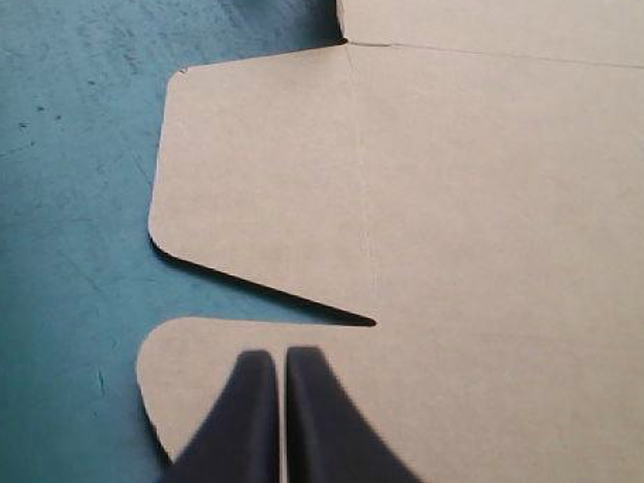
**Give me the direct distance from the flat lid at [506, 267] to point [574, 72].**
approx 15.7 centimetres

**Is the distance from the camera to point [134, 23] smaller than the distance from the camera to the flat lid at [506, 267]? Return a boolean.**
False

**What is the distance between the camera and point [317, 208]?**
32.7 centimetres or so.

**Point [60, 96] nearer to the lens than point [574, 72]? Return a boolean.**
True

